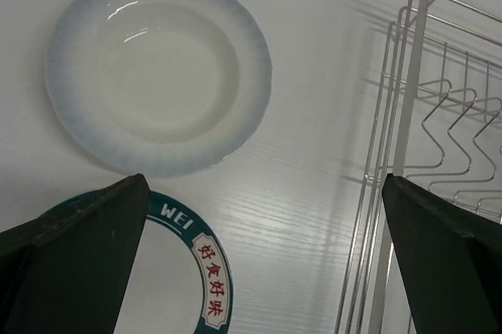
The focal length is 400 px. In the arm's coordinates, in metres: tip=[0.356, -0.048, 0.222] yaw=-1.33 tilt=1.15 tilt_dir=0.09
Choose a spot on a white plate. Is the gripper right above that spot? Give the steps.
White plate: pixel (160, 61)
Where the gripper would land: (200, 214)
Gap right in the picture ≈ -0.041 m
Gap up in the picture ≈ 0.134 m
Picture right, in the arm's axes = (cos(yaw), sin(yaw)) = (cos(-1.33), sin(-1.33)) = (0.238, -0.971)
Picture up, in the arm's axes = (-sin(yaw), cos(yaw)) = (0.971, 0.238)
Move = gap right × picture right + gap up × picture up = -0.041 × (0.238, -0.971) + 0.134 × (0.971, 0.238) = (0.120, 0.072) m
New position = tip + move = (0.356, -0.048) + (0.120, 0.072) = (0.476, 0.024) m
Length of the move = √(0.120² + 0.072²) = 0.140 m
Lined up (within 0.02 m)? 0.140 ≥ 0.02, so no
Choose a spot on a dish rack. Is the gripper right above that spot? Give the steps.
Dish rack: pixel (487, 83)
Where the gripper would land: (200, 214)
Gap right in the picture ≈ 0.328 m
Gap up in the picture ≈ 0.155 m
Picture right, in the arm's axes = (cos(yaw), sin(yaw)) = (cos(-1.33), sin(-1.33)) = (0.238, -0.971)
Picture up, in the arm's axes = (-sin(yaw), cos(yaw)) = (0.971, 0.238)
Move = gap right × picture right + gap up × picture up = 0.328 × (0.238, -0.971) + 0.155 × (0.971, 0.238) = (0.229, -0.282) m
New position = tip + move = (0.356, -0.048) + (0.229, -0.282) = (0.585, -0.330) m
Length of the move = √(0.229² + (-0.282)²) = 0.363 m
Lined up (within 0.02 m)? 0.363 ≥ 0.02, so no
